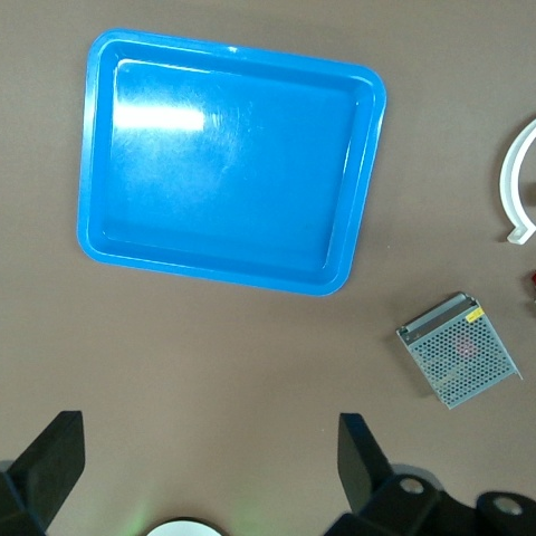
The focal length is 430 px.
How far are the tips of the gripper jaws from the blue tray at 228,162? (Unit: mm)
407 millimeters.

